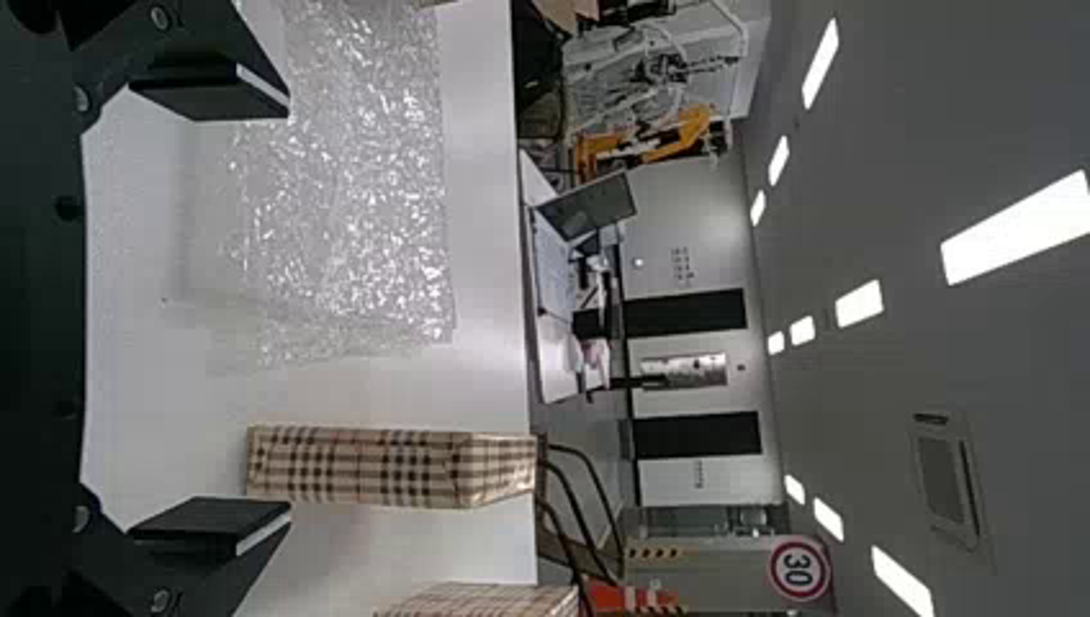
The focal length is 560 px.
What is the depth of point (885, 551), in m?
5.05
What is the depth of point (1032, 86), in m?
2.56
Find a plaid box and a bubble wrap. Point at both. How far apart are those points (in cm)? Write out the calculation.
Plaid box: pixel (322, 466), depth ~ 22.6 cm
Bubble wrap: pixel (335, 250), depth ~ 29.3 cm
Offset in the image plane ~ 9.7 cm
Depth offset = 29.3 - 22.6 = 6.7 cm
Distance = sqrt(offset in the image plane**2 + depth offset**2) = sqrt(9.7**2 + 6.7**2) = 11.8 cm
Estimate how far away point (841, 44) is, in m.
4.93
